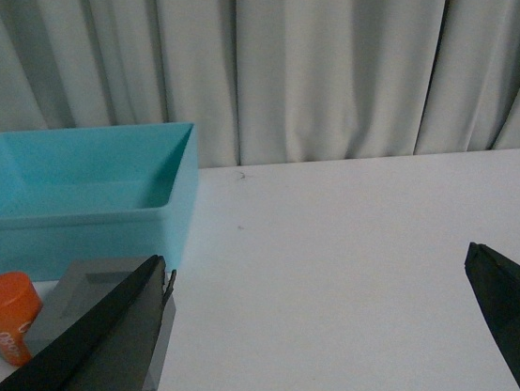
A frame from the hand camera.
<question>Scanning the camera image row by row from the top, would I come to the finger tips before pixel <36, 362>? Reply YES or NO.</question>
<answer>YES</answer>
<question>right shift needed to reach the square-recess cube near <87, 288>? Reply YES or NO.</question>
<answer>NO</answer>
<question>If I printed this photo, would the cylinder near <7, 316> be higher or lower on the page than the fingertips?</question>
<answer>lower</answer>
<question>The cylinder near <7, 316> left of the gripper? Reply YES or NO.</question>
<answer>YES</answer>
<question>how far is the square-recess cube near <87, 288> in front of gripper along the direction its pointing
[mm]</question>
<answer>about 171 mm</answer>
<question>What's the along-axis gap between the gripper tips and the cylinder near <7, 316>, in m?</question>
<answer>about 0.14 m</answer>
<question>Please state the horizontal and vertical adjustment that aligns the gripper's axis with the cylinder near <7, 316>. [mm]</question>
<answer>235 mm to the left, 196 mm down</answer>
